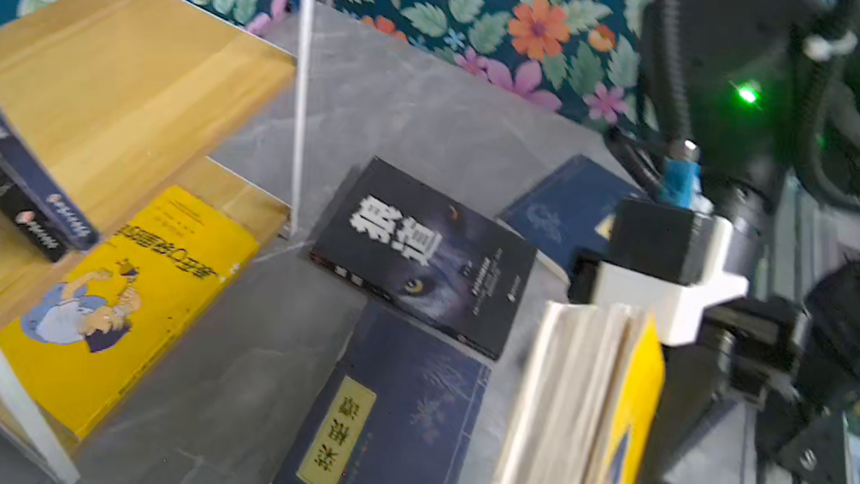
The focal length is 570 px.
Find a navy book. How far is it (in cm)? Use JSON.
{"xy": [375, 458], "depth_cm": 45.8}
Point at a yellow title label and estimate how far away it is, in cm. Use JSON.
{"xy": [347, 416], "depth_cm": 47.4}
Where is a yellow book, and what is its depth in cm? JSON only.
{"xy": [108, 320], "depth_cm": 46.5}
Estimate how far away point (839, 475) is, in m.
0.502
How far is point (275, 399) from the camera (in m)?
0.492
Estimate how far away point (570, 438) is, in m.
0.166
